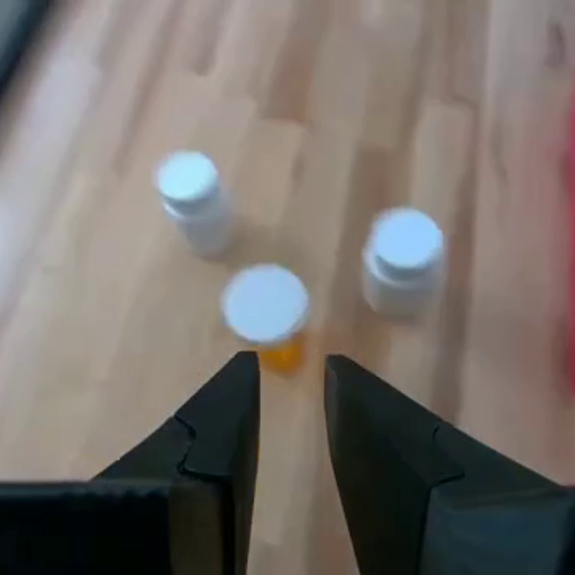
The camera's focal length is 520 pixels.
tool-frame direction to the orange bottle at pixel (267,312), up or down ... down
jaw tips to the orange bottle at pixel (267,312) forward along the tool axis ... 0.155 meters
